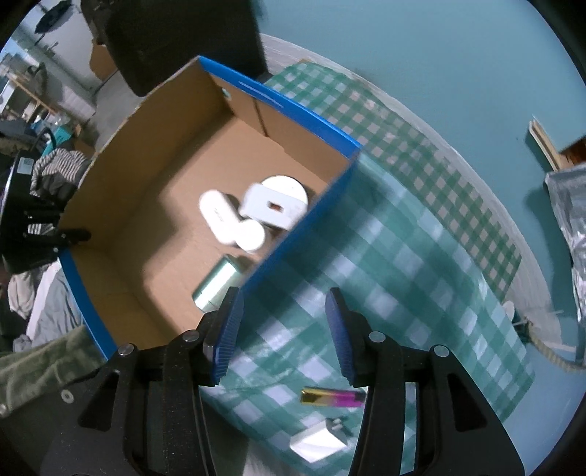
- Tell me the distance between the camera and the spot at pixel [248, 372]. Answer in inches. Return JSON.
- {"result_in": 9.5}
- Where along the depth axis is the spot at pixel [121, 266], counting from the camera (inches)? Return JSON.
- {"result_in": 10.9}
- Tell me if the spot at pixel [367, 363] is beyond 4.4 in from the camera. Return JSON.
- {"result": false}
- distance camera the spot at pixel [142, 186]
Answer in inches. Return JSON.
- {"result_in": 10.9}
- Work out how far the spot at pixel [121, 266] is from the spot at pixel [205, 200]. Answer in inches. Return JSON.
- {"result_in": 7.2}
